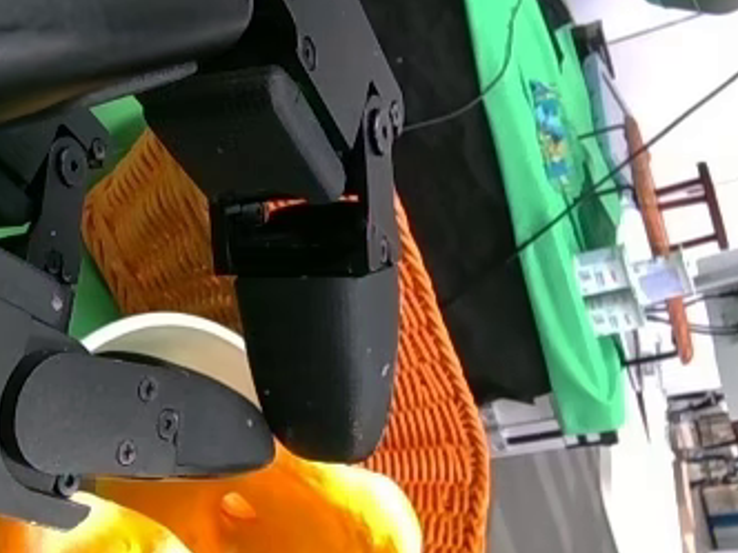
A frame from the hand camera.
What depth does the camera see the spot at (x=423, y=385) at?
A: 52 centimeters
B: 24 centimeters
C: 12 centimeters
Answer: A
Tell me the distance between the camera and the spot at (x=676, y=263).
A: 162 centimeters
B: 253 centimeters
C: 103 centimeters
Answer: C
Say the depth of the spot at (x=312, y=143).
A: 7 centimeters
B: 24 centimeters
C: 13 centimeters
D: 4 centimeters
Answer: C
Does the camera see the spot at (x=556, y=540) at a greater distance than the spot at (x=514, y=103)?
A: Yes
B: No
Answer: A
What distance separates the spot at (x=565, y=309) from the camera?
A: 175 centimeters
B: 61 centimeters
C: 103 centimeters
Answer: C
